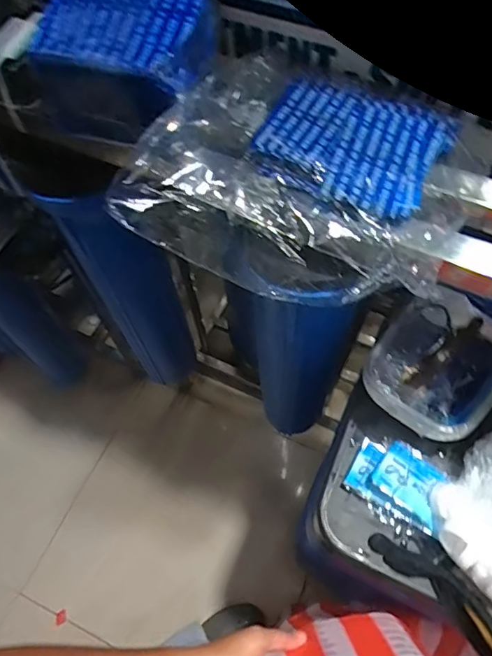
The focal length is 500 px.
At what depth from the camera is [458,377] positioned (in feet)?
1.615

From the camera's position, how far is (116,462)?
4.300ft

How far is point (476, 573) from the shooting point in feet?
1.375

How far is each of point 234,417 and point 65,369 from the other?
0.505 meters

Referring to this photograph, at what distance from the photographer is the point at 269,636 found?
0.473 m

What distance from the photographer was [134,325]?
76.6 centimetres

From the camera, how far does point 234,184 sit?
0.342m

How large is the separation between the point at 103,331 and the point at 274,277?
1148 mm

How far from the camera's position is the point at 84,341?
1.428m

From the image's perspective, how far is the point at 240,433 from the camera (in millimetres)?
1362

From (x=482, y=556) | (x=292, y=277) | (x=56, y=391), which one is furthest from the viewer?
(x=56, y=391)

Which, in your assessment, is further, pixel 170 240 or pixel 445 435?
pixel 445 435

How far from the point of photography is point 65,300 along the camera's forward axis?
55.33 inches

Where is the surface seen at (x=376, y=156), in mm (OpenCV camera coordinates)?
(90, -118, 349)

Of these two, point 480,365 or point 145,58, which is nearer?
point 145,58

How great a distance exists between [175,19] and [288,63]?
10.1cm

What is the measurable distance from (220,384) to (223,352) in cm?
9.0

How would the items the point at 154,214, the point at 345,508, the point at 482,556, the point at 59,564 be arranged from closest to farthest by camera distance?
the point at 154,214 → the point at 482,556 → the point at 345,508 → the point at 59,564

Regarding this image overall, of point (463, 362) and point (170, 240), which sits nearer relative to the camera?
point (170, 240)

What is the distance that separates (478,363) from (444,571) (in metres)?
0.198

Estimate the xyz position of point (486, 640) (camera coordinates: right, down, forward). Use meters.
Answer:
(0.205, 0.267, 0.422)

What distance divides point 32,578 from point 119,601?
21.7cm

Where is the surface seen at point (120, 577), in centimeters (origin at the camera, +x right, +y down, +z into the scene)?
(-29.9, 59.4, 119.8)
